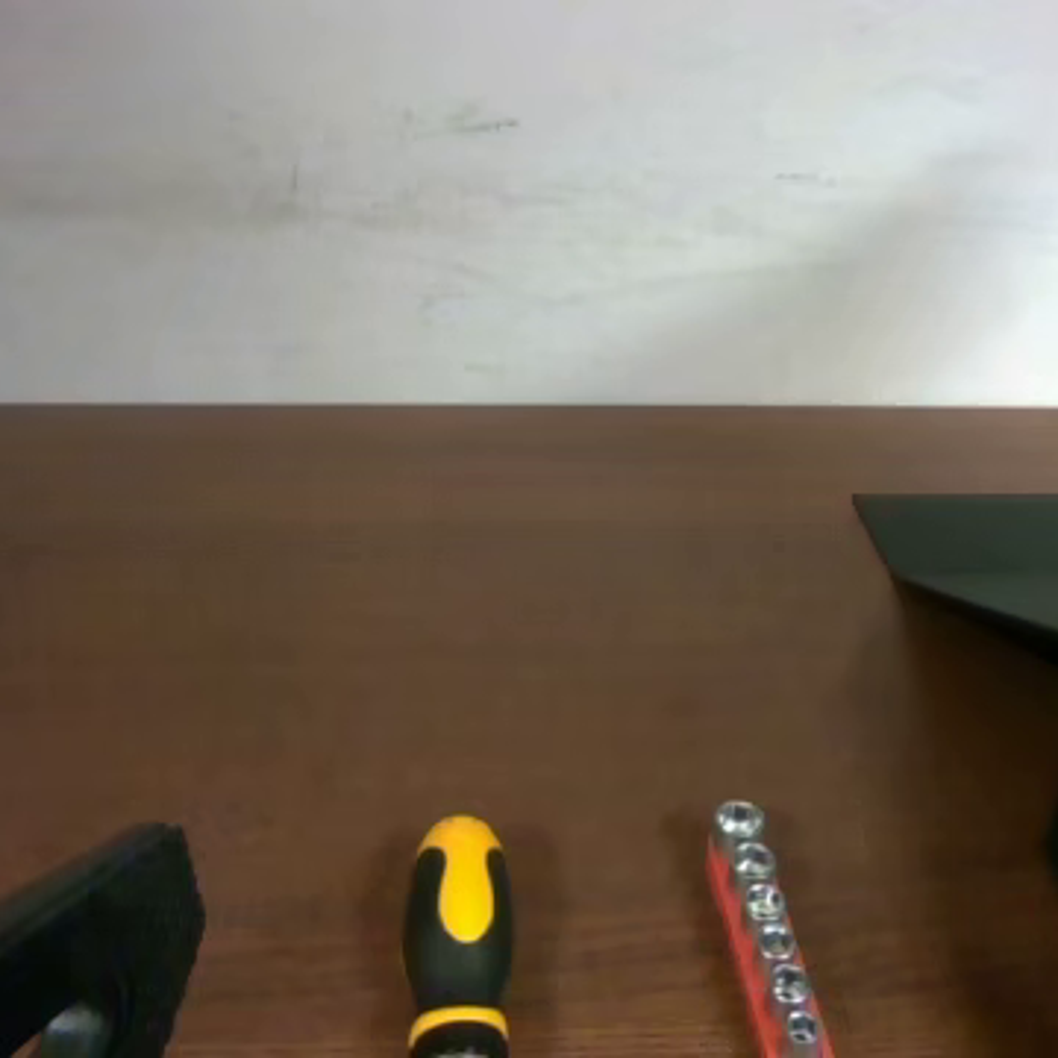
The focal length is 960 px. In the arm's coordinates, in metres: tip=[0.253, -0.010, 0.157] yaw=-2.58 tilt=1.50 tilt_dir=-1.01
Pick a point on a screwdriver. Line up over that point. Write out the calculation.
Screwdriver: at (459, 927)
Going straight down, the gripper lands: below the picture
Error right in the picture ≈ -0.045 m
Error up in the picture ≈ 0.098 m
Picture right, in the arm's axes = (cos(yaw), sin(yaw)) = (cos(-2.58), sin(-2.58)) = (-0.846, -0.533)
Picture up, in the arm's axes = (-sin(yaw), cos(yaw)) = (0.533, -0.846)
Move = error right × picture right + error up × picture up = -0.045 × (-0.846, -0.533) + 0.098 × (0.533, -0.846) = (0.090, -0.059) m
Target = tip + move = (0.253, -0.010) + (0.090, -0.059) = (0.343, -0.069) m
Length of the move = √(0.090² + (-0.059)²) = 0.108 m
Lined up already (within 0.02 m)? 0.108 ≥ 0.02, so no
